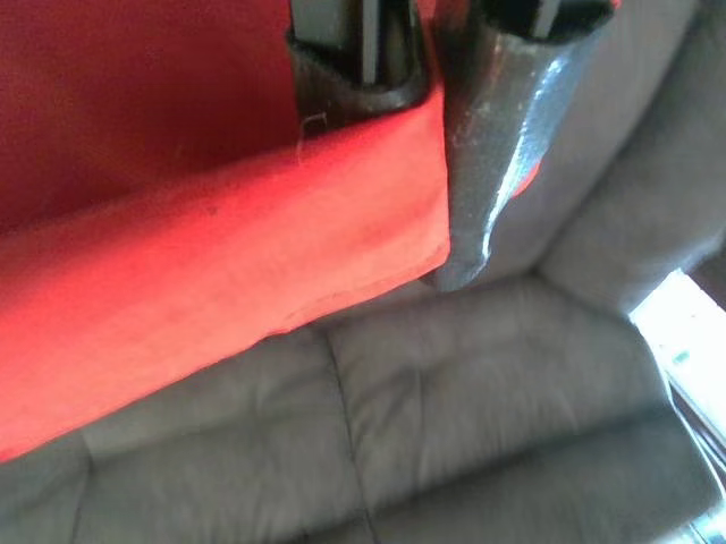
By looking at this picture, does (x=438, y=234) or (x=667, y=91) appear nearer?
(x=438, y=234)

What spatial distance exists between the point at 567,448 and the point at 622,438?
0.389 feet

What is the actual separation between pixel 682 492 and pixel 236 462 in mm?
821

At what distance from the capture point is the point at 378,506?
0.756m

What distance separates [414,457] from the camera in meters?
0.786

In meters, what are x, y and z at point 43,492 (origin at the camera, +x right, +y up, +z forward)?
(-0.451, -0.299, 0.619)

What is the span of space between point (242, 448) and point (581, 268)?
0.709 metres

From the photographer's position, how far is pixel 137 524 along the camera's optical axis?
634mm

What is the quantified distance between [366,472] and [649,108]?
718mm

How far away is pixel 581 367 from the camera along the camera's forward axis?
2.905 ft

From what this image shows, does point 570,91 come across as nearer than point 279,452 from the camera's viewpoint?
Yes

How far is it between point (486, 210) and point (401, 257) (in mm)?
15

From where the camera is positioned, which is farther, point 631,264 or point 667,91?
point 631,264

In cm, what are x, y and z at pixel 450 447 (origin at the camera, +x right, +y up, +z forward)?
(15.1, -30.4, 80.2)

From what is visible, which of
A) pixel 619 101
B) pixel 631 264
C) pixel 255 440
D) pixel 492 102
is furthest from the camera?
pixel 631 264

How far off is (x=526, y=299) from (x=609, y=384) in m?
0.236

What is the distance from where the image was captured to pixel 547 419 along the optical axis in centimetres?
85.6

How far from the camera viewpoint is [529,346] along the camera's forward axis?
0.881m

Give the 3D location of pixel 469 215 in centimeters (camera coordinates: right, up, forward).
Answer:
(1.5, 0.9, 6.7)

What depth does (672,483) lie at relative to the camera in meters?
0.839

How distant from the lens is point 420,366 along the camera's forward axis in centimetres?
83.2

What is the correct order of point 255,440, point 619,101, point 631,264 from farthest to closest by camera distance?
point 631,264, point 255,440, point 619,101

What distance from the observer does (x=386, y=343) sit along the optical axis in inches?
32.61
